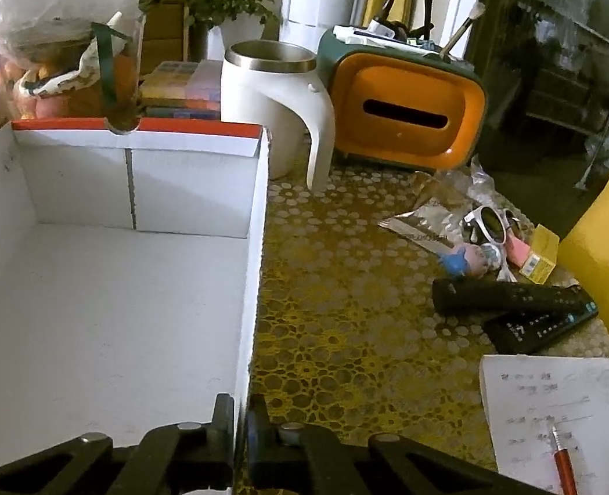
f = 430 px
Distance of the point at column 197, row 341 from the lens? Answer in a sentence. It's 10.9 inches away.
Distance of the point at column 555, row 125 from the lens? Answer in a sentence. It's 86.1 inches away.
Distance of the point at column 587, row 266 from the lens? Answer in a sentence. It's 27.6 inches away.
Distance of the point at column 450, row 279 from the lens? Answer in a sentence. It's 13.6 inches away.
Distance of the point at column 267, row 100 from the lens? Answer in a sentence. It's 15.0 inches away.
